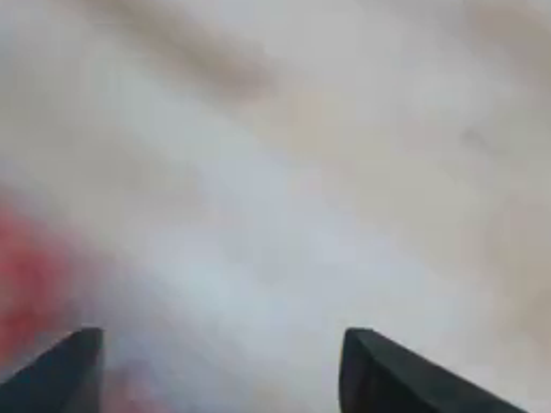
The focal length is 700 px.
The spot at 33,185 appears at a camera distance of 32.4 centimetres.
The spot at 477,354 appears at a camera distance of 32.6 centimetres.
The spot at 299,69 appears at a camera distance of 36.6 centimetres.
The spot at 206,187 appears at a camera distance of 33.4 centimetres.
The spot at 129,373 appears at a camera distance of 29.6 centimetres.
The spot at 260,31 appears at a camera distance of 37.1 centimetres.
